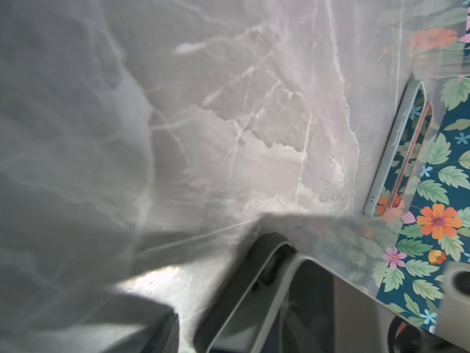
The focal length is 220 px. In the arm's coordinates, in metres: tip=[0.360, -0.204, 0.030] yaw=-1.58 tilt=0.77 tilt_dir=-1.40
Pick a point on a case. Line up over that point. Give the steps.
Case: at (229, 299)
Spot straight below the gripper: (204, 301)
Gap right in the image ~ 0.012 m
Gap up in the image ~ -0.003 m
Image right, in the arm's axes = (cos(yaw), sin(yaw)) = (cos(-1.58), sin(-1.58)) = (-0.009, -1.000)
Image up, in the arm's axes = (-sin(yaw), cos(yaw)) = (1.000, -0.009)
Move = gap right * image right + gap up * image up = 0.012 * (-0.009, -1.000) + (-0.003) * (1.000, -0.009) = (-0.003, -0.012) m
Goal = tip + move = (0.360, -0.204) + (-0.003, -0.012) = (0.357, -0.216) m
Length of the move = sqrt((-0.003)**2 + (-0.012)**2) = 0.012 m
Lined up already (within 0.02 m)? 0.012 < 0.02, so yes
